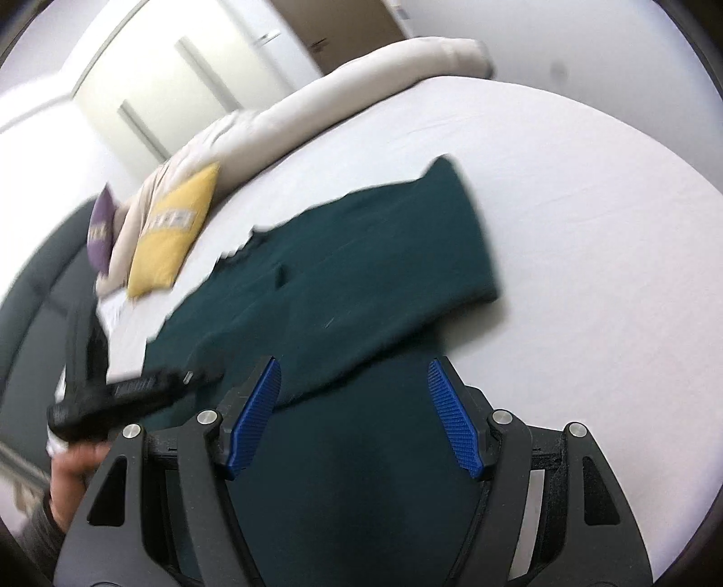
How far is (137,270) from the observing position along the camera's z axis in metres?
0.778

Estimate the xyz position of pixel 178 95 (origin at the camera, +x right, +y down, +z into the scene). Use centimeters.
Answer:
(-151.1, -176.6, 159.6)

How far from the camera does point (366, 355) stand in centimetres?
19.0

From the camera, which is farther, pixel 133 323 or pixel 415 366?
pixel 133 323

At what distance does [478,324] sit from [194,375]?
283mm

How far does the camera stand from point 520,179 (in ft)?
0.750

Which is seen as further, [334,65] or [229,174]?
[334,65]

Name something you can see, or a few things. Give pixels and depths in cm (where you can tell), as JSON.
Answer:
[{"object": "rolled beige duvet", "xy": [316, 94], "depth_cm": 63.8}, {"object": "sweater", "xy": [361, 280]}, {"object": "yellow cushion", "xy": [169, 230], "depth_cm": 68.4}, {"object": "purple cushion", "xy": [102, 230]}]

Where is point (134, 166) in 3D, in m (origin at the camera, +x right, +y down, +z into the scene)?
(-2.189, -1.325, 1.939)

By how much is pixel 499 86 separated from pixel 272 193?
1.837 feet

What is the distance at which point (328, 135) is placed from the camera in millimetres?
674

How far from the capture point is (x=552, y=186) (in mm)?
201

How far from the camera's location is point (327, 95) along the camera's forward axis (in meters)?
0.630

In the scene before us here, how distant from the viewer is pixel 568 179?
19.3cm

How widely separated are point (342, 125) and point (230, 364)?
2.237 feet

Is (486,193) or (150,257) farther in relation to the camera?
(150,257)

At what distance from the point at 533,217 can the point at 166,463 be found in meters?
0.282

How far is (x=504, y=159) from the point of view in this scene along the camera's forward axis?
10.05 inches
